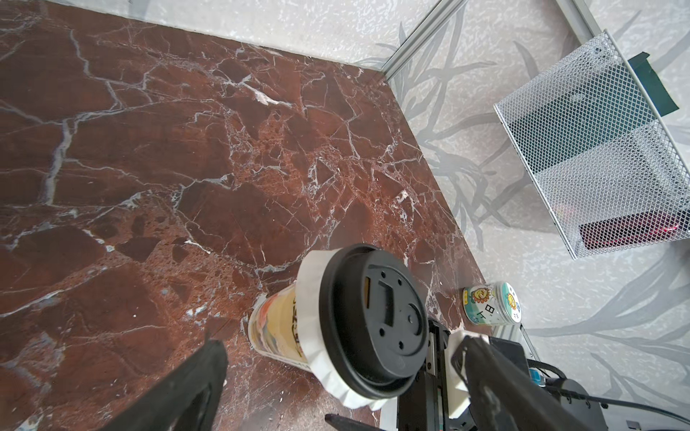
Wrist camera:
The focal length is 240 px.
**Question:** Is the black lid beyond where the jaws end up after a 5 centimetres advance along their pointing direction?
**Answer:** No.

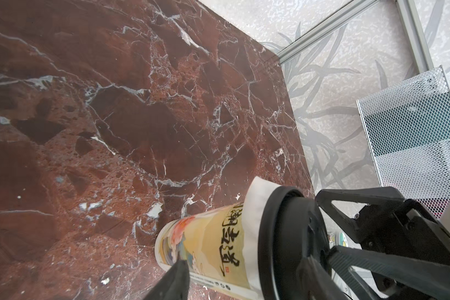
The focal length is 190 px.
**Question:** Is the black lid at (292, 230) beyond where the jaws end up after a 1 centimetre advance along their pointing direction?
**Answer:** Yes.

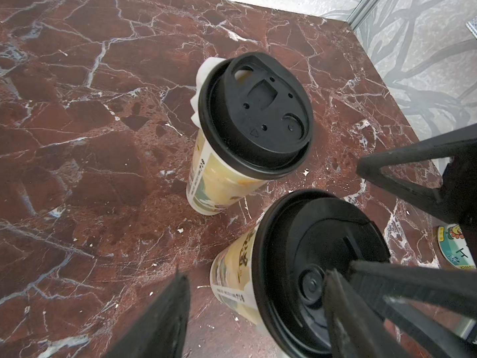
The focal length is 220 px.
**Question:** Is the black lid at (254, 104) beyond where the jaws end up after a 5 centimetres advance along their pointing direction?
**Answer:** Yes.

